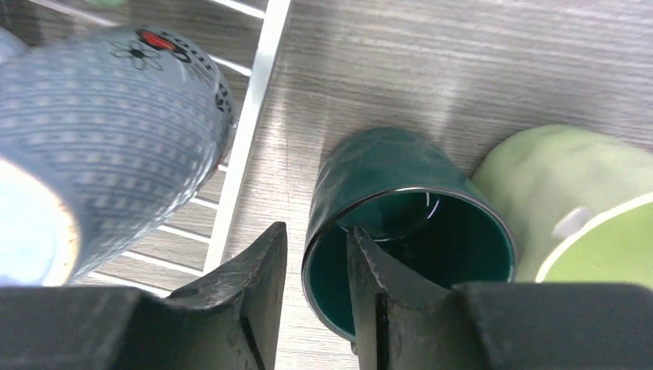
Query: What distance is the pale green cup at x=563, y=177 from the robot's fingertips? Tell me briefly.
Result: 10.9 cm from the fingertips.
Query: Where does the dark teal mug at x=393, y=189 sit, left or right, with respect to the gripper? Tell me briefly.
Result: I'm going with right.
